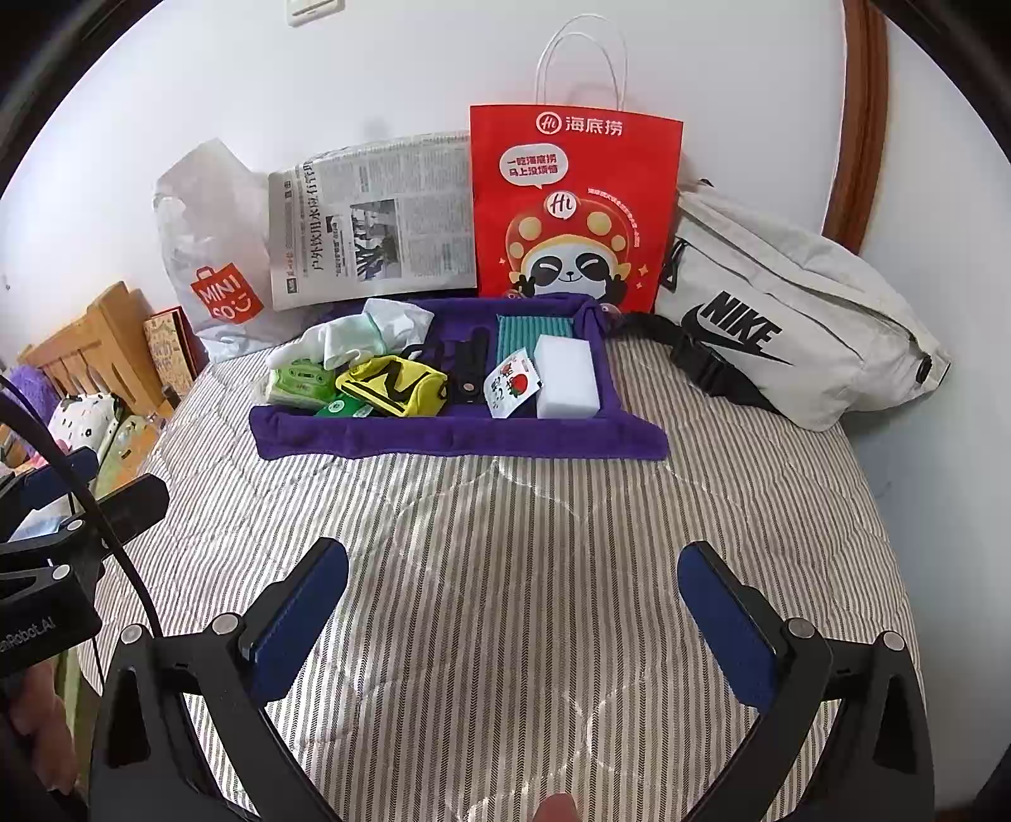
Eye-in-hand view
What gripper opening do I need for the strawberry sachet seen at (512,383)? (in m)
~0.06 m.
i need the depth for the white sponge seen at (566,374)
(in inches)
~14 in.
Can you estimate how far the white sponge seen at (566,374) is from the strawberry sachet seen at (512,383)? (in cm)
~5 cm.
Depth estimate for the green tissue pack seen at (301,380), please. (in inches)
~14 in.
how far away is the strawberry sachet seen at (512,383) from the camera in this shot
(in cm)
~36 cm.
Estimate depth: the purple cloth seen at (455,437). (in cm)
~33 cm.
